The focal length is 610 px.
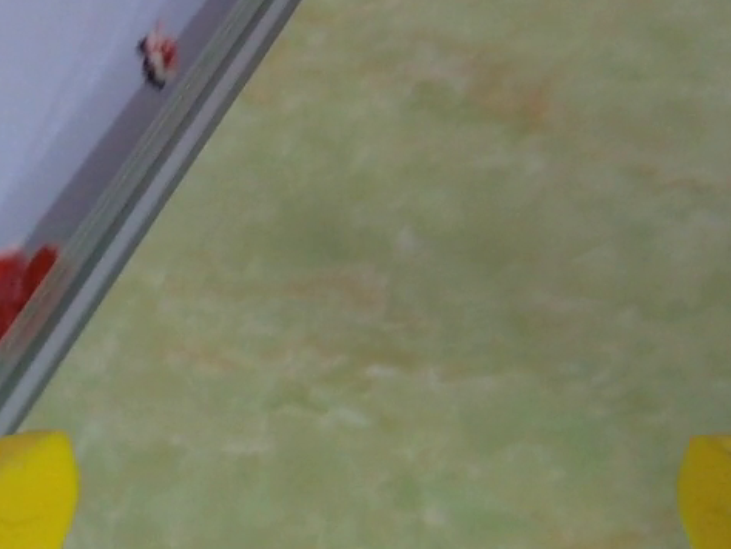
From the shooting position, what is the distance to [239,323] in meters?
0.30

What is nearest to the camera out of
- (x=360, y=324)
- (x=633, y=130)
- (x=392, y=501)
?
(x=392, y=501)

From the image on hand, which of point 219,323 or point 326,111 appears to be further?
point 326,111

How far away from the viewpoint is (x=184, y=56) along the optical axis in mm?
417

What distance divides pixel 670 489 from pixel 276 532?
0.544ft

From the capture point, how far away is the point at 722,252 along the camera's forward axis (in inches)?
12.02

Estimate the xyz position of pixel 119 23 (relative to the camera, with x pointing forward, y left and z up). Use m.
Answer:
(0.349, 0.146, 0.148)

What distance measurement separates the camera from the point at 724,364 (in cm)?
28.0

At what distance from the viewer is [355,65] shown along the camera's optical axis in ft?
1.23

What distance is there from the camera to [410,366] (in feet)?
0.94

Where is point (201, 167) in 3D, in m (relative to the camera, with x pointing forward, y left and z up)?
(0.343, 0.094, 0.061)

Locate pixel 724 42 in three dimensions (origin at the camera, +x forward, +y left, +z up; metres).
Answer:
(0.369, -0.226, 0.146)

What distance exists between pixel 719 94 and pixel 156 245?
0.34 m

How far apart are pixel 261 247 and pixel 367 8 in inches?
7.48

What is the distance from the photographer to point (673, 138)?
1.108 feet

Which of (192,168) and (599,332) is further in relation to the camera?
(192,168)

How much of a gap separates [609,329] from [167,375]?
0.21 m

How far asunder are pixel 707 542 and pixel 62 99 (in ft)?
1.15

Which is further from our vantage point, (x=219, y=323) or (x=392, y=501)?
(x=219, y=323)

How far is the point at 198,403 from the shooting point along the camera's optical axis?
0.28 meters

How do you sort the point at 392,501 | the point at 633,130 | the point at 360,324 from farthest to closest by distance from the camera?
the point at 633,130
the point at 360,324
the point at 392,501

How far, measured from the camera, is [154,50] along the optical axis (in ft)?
1.27

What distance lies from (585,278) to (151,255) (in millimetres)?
223
